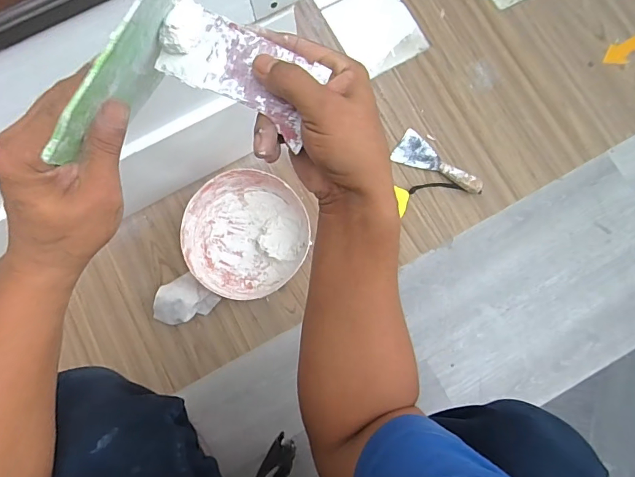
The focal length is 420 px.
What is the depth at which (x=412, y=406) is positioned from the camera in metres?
0.366

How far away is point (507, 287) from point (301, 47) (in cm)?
57.0

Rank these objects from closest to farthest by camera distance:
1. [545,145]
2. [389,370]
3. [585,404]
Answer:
[389,370] → [585,404] → [545,145]

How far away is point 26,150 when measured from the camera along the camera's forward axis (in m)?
0.249

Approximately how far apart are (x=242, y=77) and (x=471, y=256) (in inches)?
21.57

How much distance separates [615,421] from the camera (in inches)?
26.06

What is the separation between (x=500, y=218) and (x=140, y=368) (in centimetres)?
65.6

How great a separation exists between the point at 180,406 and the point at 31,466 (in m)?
0.134

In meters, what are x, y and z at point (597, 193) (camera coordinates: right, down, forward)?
(0.486, -0.078, 0.729)

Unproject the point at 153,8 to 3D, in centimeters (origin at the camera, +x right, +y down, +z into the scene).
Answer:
(-9.6, -13.4, 24.6)

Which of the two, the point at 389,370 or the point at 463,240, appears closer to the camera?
the point at 389,370

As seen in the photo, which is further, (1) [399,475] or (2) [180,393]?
(2) [180,393]

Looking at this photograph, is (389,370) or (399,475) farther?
(389,370)

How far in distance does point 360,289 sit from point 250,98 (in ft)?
0.531

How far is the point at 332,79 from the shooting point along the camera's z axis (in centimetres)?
28.8

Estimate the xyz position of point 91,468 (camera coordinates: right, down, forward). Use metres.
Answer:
(-0.175, 0.178, 0.325)

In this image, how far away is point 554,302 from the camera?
0.695m

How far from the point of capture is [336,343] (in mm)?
333

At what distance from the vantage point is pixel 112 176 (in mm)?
282

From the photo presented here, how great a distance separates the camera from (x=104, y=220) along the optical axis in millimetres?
285

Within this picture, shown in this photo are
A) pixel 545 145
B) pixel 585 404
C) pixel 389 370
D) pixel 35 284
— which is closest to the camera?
pixel 35 284

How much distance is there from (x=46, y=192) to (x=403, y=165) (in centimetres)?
59.3

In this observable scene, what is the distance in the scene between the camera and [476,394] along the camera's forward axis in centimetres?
67.6
